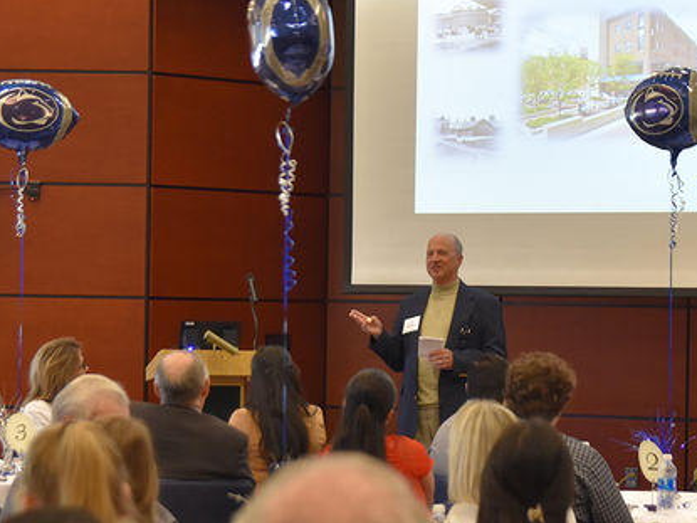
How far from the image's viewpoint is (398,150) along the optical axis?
723 cm

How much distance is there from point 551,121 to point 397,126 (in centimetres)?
90

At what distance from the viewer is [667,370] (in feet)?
23.7

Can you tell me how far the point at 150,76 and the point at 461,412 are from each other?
4753 mm

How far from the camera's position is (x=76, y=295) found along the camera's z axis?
7.64m

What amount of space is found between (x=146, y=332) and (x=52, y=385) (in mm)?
2390

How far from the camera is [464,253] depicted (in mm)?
7112

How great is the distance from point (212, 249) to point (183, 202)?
34 centimetres

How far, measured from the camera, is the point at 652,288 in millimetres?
6711

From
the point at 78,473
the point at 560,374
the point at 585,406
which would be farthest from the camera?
the point at 585,406

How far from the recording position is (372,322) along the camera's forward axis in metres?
6.03

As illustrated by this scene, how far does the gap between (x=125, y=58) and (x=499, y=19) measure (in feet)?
7.52

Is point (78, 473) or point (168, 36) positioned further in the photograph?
point (168, 36)

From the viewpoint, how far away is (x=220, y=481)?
3958 millimetres

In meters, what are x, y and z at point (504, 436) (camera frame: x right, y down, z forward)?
(0.33, 0.37, 2.60)

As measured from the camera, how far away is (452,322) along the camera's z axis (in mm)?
6152

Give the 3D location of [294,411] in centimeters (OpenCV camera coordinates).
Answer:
(-20, 55, 459)

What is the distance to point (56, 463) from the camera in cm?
225

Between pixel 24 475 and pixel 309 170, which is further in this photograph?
pixel 309 170

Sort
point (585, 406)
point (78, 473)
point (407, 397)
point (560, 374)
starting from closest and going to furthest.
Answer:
point (78, 473)
point (560, 374)
point (407, 397)
point (585, 406)

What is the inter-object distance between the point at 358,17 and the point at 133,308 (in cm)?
218

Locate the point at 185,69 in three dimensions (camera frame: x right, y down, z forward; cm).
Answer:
(-99, -117, 771)

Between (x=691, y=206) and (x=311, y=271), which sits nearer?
(x=691, y=206)
